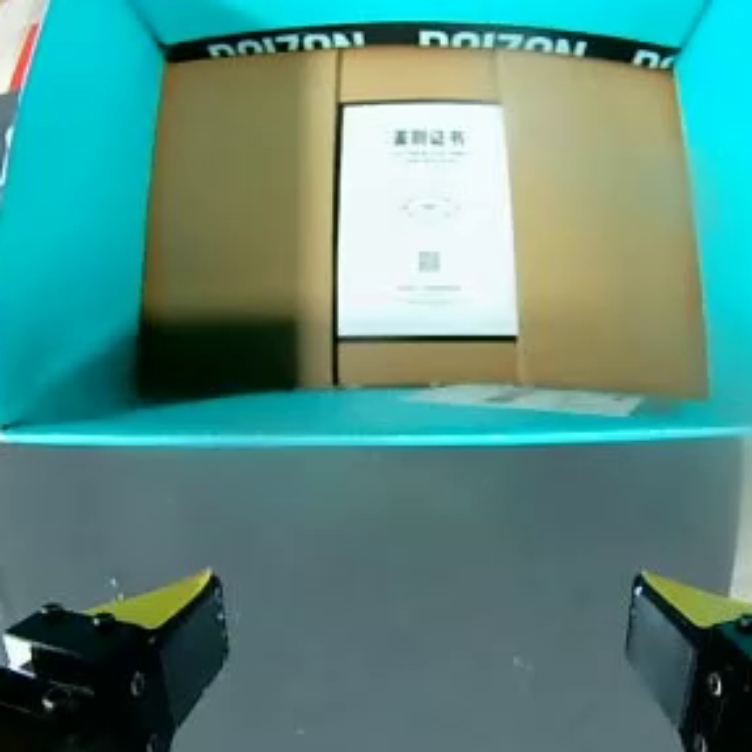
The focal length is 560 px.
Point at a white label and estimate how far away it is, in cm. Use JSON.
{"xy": [425, 265], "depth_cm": 34.5}
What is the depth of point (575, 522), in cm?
35.2
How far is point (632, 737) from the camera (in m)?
0.35
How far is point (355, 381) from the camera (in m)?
0.34
